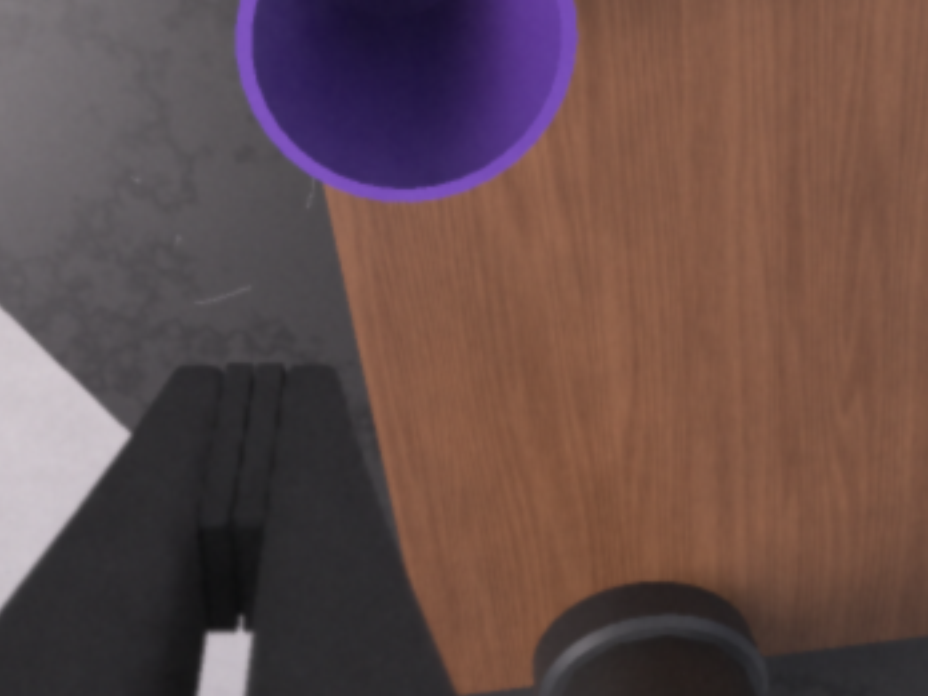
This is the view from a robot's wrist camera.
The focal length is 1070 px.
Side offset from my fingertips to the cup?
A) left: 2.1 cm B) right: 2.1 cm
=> B
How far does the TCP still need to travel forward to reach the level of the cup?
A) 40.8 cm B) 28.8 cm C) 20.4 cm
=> C
